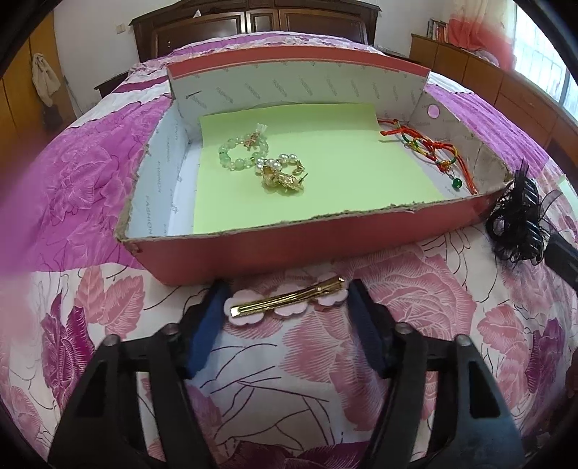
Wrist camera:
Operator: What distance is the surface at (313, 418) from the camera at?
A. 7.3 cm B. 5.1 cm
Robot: A
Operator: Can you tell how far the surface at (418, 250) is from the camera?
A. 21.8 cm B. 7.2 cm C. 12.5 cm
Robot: C
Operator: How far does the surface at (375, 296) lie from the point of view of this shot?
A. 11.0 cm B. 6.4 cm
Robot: A
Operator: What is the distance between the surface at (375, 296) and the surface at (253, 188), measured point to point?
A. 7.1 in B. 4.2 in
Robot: B
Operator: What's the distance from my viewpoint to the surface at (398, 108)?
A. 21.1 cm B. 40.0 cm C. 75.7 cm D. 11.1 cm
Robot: A
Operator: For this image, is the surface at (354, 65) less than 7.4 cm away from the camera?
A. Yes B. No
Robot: B
